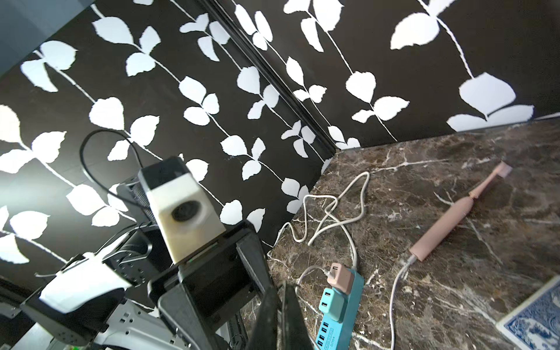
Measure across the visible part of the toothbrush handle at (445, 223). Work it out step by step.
Real span ≈ 13.7 cm
Edges: (415, 255), (471, 197)
Span in the image = √((471 − 415)² + (255 − 197)²) = 81 px
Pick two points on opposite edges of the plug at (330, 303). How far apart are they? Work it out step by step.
Real span ≈ 4.2 cm
Edges: (320, 300), (342, 308)
Span in the image = √((342 − 320)² + (308 − 300)²) = 23 px
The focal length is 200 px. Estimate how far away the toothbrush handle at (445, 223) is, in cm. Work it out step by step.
Depth = focal length × real span ÷ span in the image = 200 × 13.7 ÷ 81 = 33.8 cm
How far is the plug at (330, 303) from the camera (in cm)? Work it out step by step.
Depth = focal length × real span ÷ span in the image = 200 × 4.2 ÷ 23 = 36.5 cm
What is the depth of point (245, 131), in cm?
77.9
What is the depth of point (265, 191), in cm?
81.9
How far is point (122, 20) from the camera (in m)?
0.61
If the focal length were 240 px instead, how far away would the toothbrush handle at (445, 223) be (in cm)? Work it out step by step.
Depth = focal length × real span ÷ span in the image = 240 × 13.7 ÷ 81 = 40.6 cm
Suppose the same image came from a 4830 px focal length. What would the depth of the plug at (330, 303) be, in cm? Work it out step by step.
Depth = focal length × real span ÷ span in the image = 4830 × 4.2 ÷ 23 = 882.0 cm
